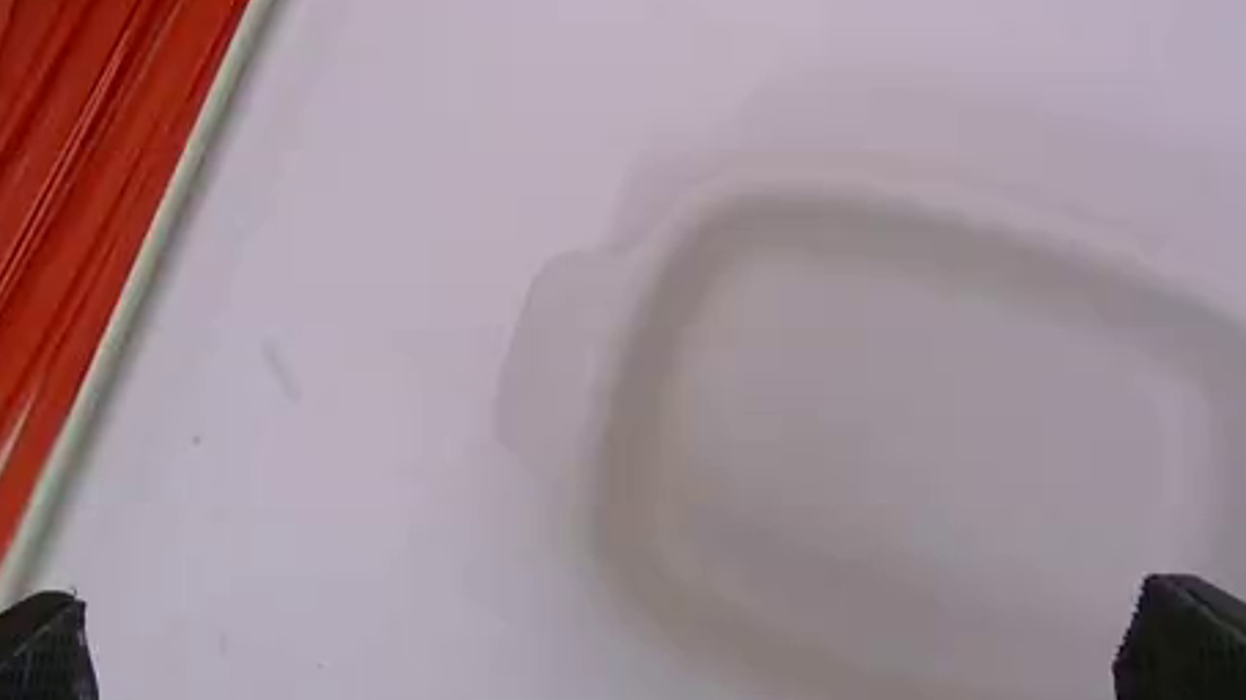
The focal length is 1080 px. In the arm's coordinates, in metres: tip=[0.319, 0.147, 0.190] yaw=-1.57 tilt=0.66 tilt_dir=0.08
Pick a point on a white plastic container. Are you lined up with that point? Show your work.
White plastic container: pixel (961, 459)
Where the gripper would land, going straight down: (665, 525)
Gap right in the picture ≈ 0.086 m
Gap up in the picture ≈ 0.018 m
Picture right, in the arm's axes = (cos(yaw), sin(yaw)) = (cos(-1.57), sin(-1.57)) = (0.001, -1.000)
Picture up, in the arm's axes = (-sin(yaw), cos(yaw)) = (1.000, 0.001)
Move = gap right * picture right + gap up * picture up = 0.086 * (0.001, -1.000) + 0.018 * (1.000, 0.001) = (0.018, -0.086) m
Goal = tip + move = (0.319, 0.147) + (0.018, -0.086) = (0.337, 0.061) m
Length of the move = sqrt(0.018^2 + (-0.086)^2) = 0.088 m
Lined up (within 0.02 m)? 0.088 >= 0.02, so no
